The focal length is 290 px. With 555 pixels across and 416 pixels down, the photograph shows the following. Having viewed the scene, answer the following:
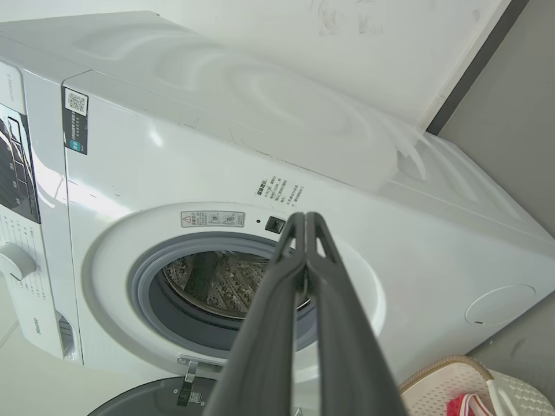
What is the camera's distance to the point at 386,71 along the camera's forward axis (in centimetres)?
80.0

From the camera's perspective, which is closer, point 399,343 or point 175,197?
point 175,197

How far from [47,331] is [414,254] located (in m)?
0.661

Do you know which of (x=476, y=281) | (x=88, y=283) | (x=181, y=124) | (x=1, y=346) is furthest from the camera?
(x=1, y=346)

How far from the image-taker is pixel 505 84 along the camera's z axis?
668 millimetres

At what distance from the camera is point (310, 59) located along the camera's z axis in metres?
0.809

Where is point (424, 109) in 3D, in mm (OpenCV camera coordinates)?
(459, -309, 850)

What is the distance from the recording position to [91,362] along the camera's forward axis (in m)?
0.600

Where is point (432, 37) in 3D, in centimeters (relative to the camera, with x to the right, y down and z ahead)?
(42.2, -46.7, 73.3)

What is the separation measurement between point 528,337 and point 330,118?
51.8cm

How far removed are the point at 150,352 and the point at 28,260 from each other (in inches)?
11.32

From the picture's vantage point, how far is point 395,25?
732 millimetres

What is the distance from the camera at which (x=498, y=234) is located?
370 mm

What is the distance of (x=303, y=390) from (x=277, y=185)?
506mm

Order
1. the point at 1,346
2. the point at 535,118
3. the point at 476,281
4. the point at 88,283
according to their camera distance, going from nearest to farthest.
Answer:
1. the point at 476,281
2. the point at 88,283
3. the point at 535,118
4. the point at 1,346

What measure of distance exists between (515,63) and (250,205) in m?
0.795

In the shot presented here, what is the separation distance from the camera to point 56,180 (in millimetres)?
341

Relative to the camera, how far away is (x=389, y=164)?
16.82 inches

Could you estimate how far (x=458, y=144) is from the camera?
2.577ft

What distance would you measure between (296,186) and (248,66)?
382mm

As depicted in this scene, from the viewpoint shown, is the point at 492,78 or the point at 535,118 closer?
the point at 535,118

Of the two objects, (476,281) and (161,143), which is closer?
(161,143)

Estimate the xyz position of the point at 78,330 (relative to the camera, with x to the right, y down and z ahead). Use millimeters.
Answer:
(-357, 221, 533)
